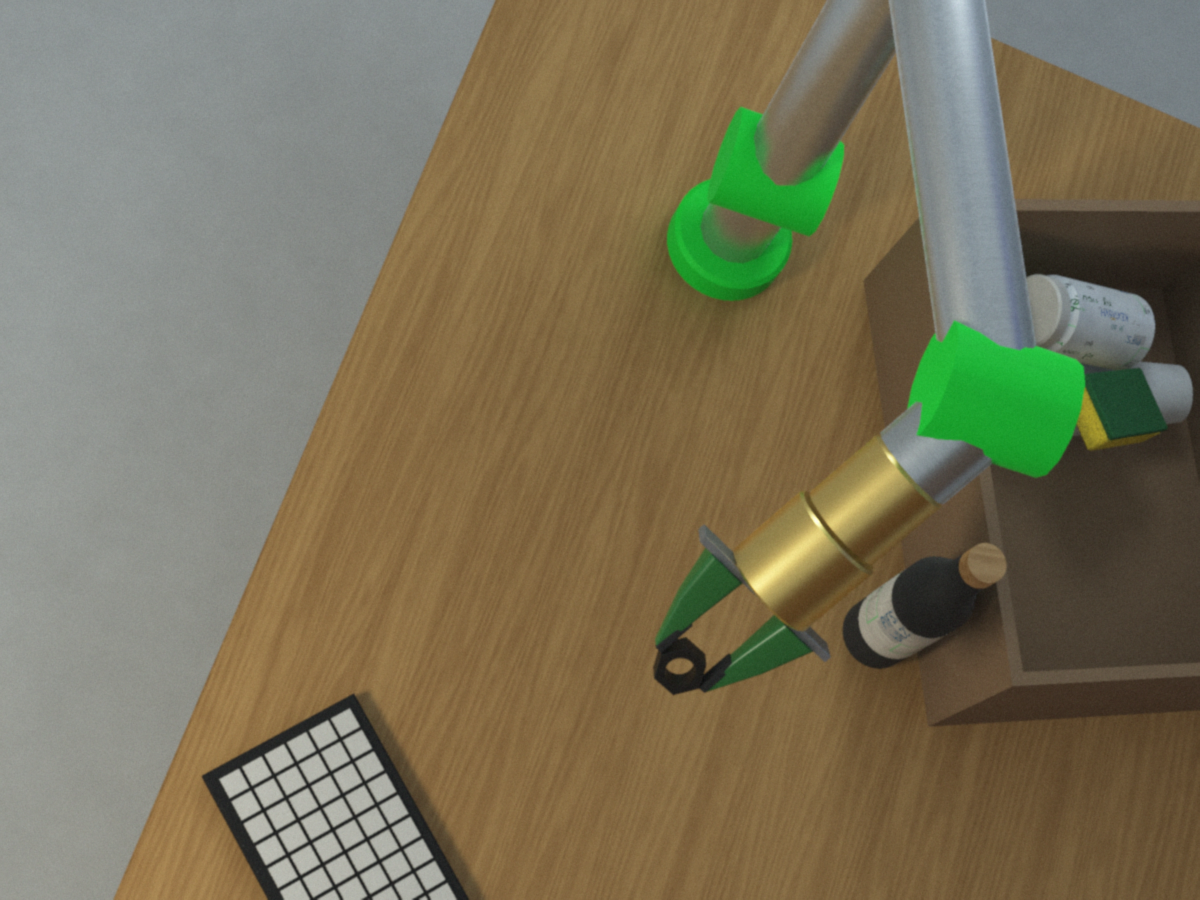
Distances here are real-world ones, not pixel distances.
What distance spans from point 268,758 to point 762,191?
0.58 meters

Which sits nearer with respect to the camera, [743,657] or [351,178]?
[743,657]

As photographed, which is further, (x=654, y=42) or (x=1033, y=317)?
(x=654, y=42)

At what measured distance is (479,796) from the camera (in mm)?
1521

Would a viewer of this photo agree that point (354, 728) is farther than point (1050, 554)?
No

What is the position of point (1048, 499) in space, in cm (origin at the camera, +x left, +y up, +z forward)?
(-39.2, -4.3, 170.7)

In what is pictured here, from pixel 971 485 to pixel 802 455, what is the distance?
188mm

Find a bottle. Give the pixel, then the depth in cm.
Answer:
(919, 606), 148.8 cm

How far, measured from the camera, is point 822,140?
148.8cm

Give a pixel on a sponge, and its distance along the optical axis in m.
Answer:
(1118, 410), 1.607 m

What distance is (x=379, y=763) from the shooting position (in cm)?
149.5

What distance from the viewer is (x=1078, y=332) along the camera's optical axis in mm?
1597

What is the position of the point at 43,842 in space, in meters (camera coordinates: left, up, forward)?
(0.578, -0.408, 2.031)

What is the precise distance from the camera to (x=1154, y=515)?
172.5 cm

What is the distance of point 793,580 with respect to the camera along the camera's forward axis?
1.27m

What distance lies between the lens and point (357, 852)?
57.89 inches

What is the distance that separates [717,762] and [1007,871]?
257 mm

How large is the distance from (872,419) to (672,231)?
23.8 centimetres

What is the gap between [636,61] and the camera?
1.76 m
